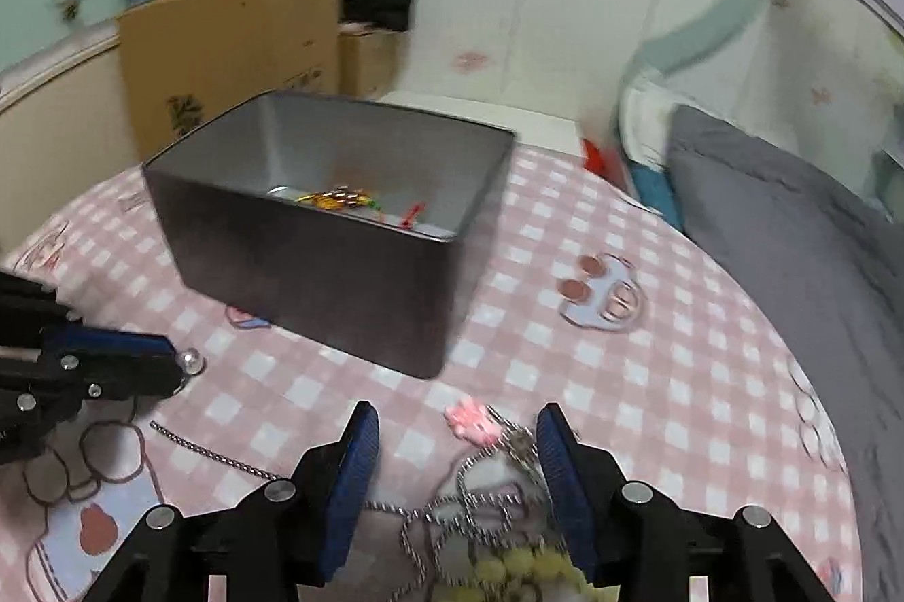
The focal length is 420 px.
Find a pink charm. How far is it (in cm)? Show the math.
Location: (470, 418)
Edge pixels: (457, 404), (490, 447)
Span in the image = sqrt((490 - 457)^2 + (447 - 404)^2) = 54 px
Real span ≈ 2.0 cm
Distance from the camera = focal length * real span / span in the image = 420 * 2.0 / 54 = 15.6 cm
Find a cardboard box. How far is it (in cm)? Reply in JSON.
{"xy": [202, 51], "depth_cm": 58.0}
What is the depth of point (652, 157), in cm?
98.2
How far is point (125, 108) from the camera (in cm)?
68.7
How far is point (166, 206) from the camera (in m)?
0.14
